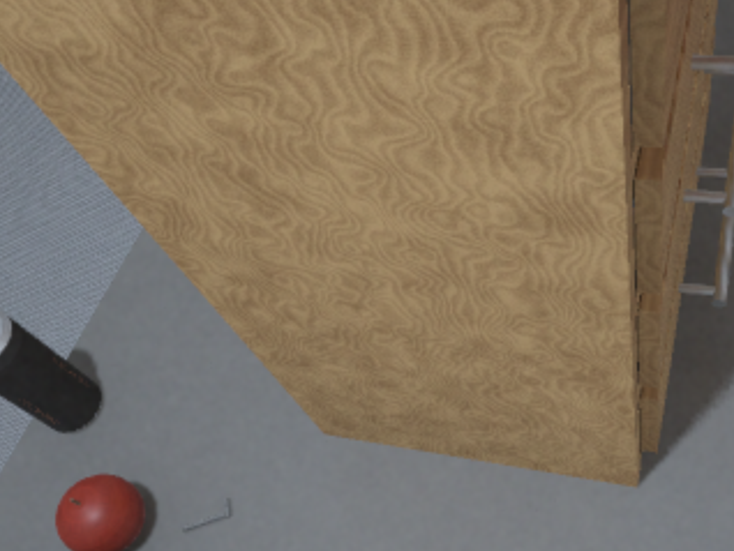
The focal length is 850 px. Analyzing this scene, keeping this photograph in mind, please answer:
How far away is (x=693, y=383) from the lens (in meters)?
0.635

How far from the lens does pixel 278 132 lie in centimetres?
36.2

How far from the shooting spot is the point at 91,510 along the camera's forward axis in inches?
26.10

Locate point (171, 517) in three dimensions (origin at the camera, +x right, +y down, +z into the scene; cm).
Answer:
(-15.7, 20.0, 70.6)

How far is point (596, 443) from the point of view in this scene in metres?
0.553

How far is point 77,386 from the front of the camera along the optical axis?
0.756 metres

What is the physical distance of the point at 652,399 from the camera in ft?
1.725

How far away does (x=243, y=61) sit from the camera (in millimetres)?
330

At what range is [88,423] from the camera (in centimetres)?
77.7

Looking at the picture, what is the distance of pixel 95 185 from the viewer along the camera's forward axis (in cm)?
230.7
